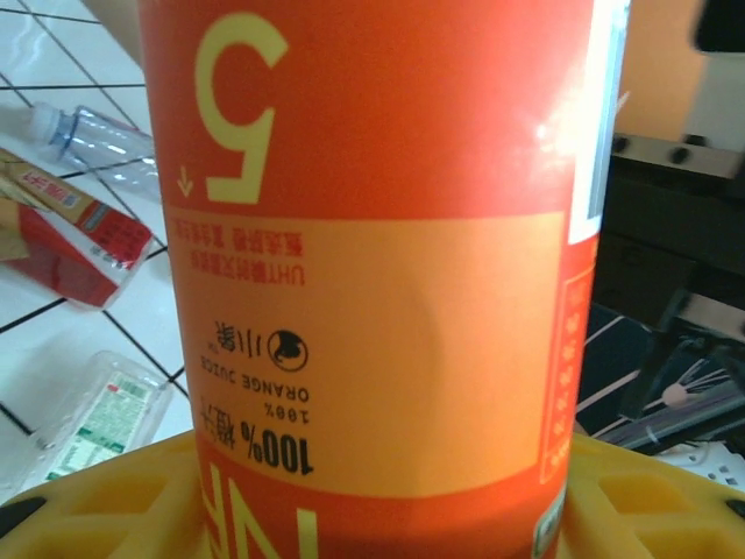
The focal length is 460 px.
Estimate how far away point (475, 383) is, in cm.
4.8
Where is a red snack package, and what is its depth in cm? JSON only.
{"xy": [83, 239], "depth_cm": 31.5}
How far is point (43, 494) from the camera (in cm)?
6.5
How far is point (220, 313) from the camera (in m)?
0.051
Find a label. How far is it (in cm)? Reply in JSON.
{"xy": [373, 232], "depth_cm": 4.4}
